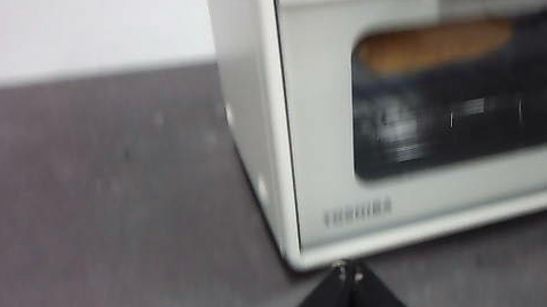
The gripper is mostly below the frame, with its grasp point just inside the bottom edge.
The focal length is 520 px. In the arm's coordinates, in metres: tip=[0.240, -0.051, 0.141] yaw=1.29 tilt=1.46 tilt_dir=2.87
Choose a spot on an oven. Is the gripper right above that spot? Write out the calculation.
Oven: pixel (320, 160)
Going straight down, the gripper lands: below the picture
Gap right in the picture: about -0.018 m
Gap up in the picture: about 0.139 m
Picture right, in the arm's axes = (cos(yaw), sin(yaw)) = (cos(1.29), sin(1.29)) = (0.277, 0.961)
Picture up, in the arm's axes = (-sin(yaw), cos(yaw)) = (-0.961, 0.277)
Move = gap right * picture right + gap up * picture up = -0.018 * (0.277, 0.961) + 0.139 * (-0.961, 0.277) = (-0.139, 0.021) m
New position = tip + move = (0.240, -0.051) + (-0.139, 0.021) = (0.101, -0.030) m
Distance to move = sqrt((-0.139)^2 + 0.021^2) = 0.141 m
Lined up (within 0.02 m)? 0.141 >= 0.02, so no
